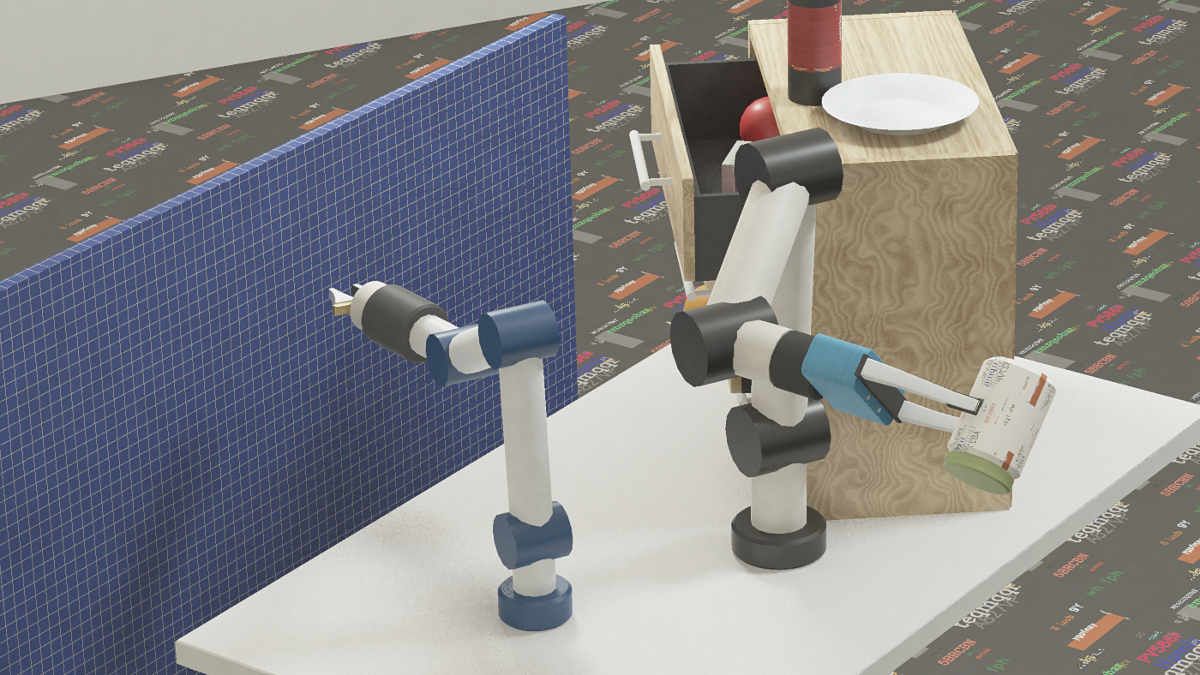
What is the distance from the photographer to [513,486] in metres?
4.333

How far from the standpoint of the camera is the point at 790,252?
170.74 inches

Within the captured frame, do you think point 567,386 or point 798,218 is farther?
point 567,386

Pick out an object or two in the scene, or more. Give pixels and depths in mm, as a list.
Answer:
- plate [900,103]: 4569 mm

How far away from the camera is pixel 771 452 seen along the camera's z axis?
4.431m

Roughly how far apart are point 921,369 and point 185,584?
940 mm

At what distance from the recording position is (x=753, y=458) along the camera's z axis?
4.445 meters

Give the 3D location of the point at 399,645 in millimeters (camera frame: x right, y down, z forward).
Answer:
(-212, 325, 4358)

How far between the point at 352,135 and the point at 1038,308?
2410 millimetres

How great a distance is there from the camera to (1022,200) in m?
7.535

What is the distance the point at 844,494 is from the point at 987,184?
39.5 cm

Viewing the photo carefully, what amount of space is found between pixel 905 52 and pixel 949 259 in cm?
34.7

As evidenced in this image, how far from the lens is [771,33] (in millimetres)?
4793

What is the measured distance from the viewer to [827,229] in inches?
175.24

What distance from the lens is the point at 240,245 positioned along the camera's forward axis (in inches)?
189.12

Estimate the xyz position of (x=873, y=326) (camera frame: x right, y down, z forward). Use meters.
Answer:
(0.297, -0.012, 4.503)

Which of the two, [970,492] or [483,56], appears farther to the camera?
[483,56]

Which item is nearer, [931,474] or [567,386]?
[931,474]
